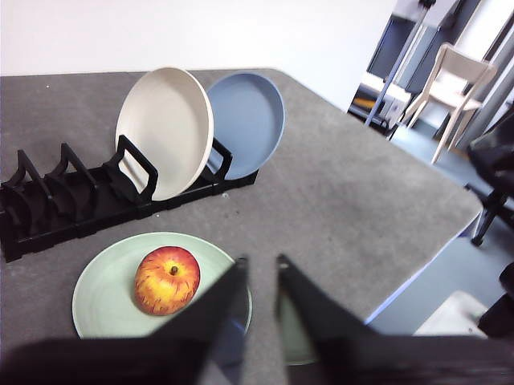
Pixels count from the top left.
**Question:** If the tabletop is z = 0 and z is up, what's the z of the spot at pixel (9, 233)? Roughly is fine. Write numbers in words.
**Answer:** Four centimetres.

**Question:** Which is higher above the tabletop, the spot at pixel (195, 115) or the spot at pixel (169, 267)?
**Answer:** The spot at pixel (195, 115).

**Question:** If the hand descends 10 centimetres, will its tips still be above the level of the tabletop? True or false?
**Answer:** True.

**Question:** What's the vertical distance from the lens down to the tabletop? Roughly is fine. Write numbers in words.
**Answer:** Forty centimetres.

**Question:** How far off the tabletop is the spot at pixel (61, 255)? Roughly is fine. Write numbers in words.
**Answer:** Zero centimetres.

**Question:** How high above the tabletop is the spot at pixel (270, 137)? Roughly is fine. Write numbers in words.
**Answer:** Eleven centimetres.

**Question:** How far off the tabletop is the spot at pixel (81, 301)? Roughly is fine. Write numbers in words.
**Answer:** Two centimetres.

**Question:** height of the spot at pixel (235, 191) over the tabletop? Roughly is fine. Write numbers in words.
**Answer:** Zero centimetres.

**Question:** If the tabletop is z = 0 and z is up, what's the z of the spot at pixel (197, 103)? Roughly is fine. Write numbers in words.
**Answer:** Sixteen centimetres.

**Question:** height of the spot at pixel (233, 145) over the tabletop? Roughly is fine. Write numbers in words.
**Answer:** Six centimetres.

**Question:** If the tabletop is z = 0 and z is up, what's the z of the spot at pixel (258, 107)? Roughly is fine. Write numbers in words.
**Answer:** Thirteen centimetres.

